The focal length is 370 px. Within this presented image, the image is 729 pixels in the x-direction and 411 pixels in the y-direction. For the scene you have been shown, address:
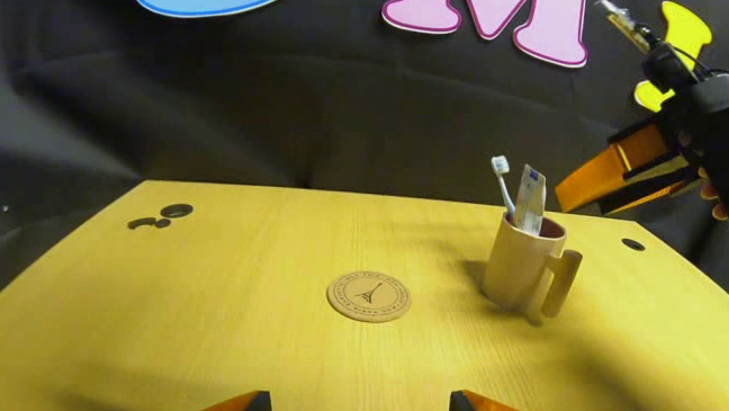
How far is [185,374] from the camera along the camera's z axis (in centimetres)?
22.3

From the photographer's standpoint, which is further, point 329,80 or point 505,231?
point 329,80

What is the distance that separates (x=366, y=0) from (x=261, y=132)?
28.9 centimetres

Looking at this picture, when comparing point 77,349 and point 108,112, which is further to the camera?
point 108,112

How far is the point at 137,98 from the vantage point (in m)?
0.486

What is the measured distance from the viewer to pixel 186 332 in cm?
26.7

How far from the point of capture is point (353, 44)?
0.493 meters

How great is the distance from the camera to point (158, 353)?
0.238 meters

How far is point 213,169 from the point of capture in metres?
0.589

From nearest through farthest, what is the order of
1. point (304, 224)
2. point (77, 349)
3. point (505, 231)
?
1. point (77, 349)
2. point (505, 231)
3. point (304, 224)

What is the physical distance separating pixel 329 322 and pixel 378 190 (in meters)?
0.362

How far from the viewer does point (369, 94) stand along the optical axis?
0.538m

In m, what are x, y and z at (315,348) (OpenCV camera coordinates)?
(-0.041, 0.133, 0.273)

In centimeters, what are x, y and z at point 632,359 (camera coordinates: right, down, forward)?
(28.5, 17.5, 26.8)

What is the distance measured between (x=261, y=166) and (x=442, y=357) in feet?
1.506

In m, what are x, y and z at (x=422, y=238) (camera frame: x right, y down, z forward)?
(0.080, 0.050, 0.488)

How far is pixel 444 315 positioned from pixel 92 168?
0.633 m

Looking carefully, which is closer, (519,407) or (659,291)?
(519,407)

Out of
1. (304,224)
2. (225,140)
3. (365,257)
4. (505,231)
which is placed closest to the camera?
(505,231)

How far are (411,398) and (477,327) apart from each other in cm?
11.8

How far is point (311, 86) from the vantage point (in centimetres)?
52.3

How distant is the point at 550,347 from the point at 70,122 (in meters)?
0.791

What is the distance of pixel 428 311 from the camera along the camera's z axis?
336mm
